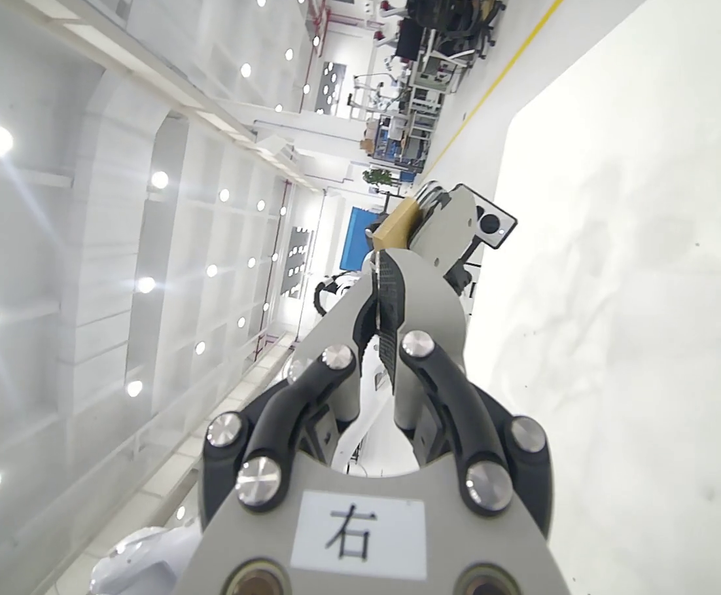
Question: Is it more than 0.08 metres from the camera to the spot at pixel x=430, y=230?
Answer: yep

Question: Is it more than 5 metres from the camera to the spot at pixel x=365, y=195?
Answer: yep

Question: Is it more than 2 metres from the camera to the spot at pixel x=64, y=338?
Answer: yep

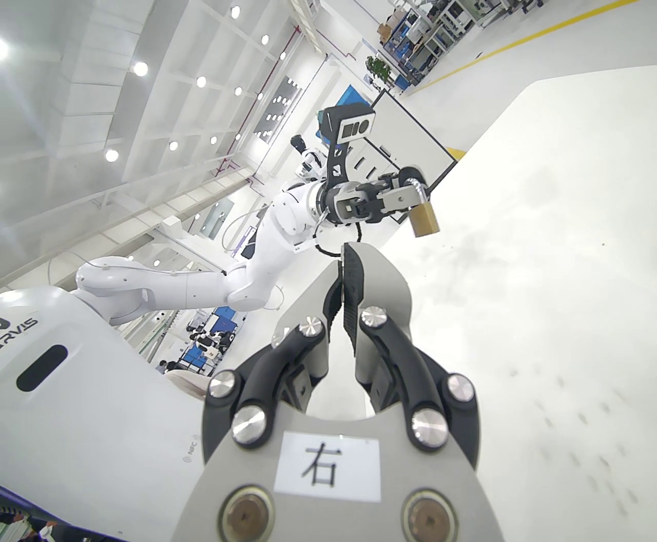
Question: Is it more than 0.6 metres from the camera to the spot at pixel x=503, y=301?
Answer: nope

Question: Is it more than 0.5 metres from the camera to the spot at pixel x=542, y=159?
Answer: nope

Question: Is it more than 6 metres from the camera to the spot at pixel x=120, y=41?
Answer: nope

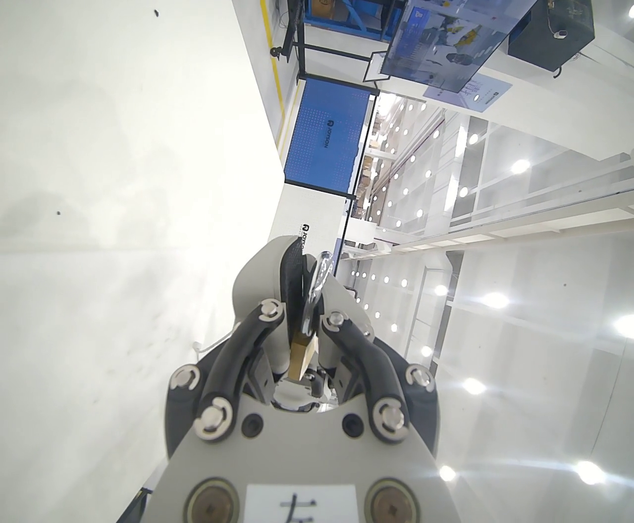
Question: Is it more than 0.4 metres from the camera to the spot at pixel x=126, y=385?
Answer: nope

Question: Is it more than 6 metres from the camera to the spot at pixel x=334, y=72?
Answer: nope

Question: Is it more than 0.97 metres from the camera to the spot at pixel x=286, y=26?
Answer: yep

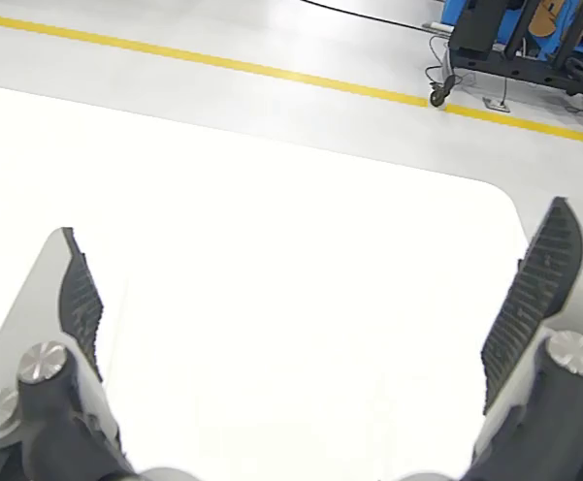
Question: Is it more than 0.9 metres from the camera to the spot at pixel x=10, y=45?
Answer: yep

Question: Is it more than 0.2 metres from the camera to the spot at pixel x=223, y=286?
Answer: yep

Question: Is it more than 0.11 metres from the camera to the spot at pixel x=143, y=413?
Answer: yep

